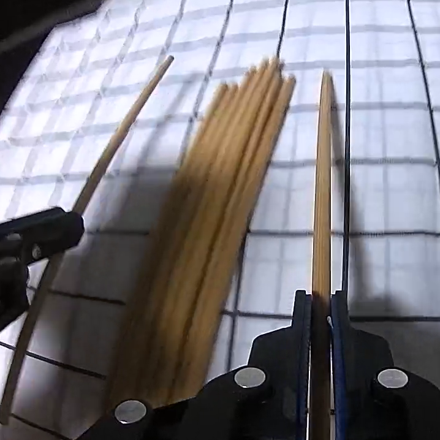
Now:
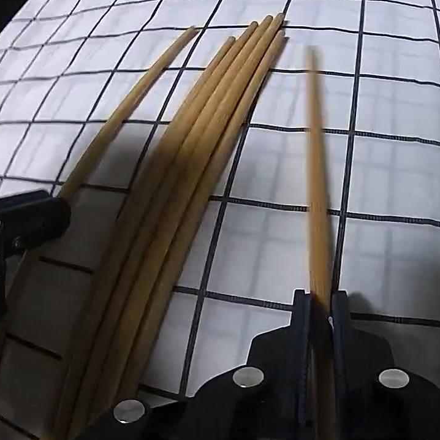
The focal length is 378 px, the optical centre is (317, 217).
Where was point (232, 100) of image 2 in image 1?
[240, 142]
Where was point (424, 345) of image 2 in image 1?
[422, 340]
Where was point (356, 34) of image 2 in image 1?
[344, 64]
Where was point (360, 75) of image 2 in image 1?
[351, 105]
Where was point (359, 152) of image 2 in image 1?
[355, 179]
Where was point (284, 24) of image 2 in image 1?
[279, 65]
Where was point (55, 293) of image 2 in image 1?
[104, 326]
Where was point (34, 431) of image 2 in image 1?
out of view
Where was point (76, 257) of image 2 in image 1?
[120, 294]
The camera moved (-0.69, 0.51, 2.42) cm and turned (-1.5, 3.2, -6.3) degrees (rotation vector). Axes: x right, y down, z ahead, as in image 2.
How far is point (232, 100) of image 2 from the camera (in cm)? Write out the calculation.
In image 1: (240, 142)
Lens distortion: too large to triangulate
Depth ≈ 16.7 cm
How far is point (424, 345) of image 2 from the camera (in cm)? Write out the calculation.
In image 1: (422, 340)
Lens distortion: too large to triangulate
Depth ≈ 12.2 cm
